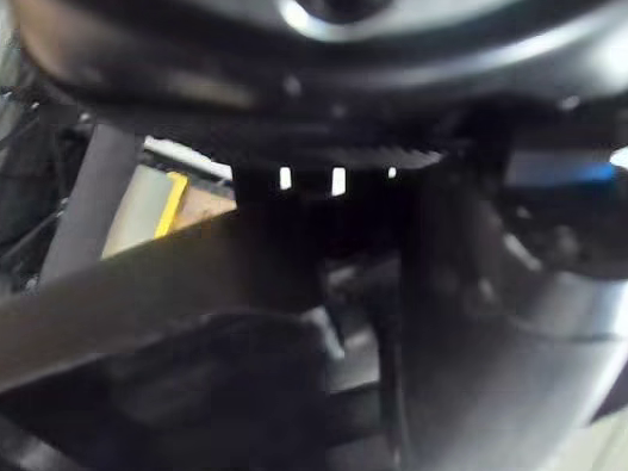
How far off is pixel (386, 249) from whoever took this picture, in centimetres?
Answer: About 7.3 centimetres.
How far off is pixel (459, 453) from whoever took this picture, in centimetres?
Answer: About 6.3 centimetres.
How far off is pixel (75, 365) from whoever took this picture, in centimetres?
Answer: About 7.1 centimetres.
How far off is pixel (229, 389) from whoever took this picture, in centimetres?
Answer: About 7.9 centimetres.
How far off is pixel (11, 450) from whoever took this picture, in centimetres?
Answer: About 7.7 centimetres.
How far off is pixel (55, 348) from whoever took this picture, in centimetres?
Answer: About 7.2 centimetres.
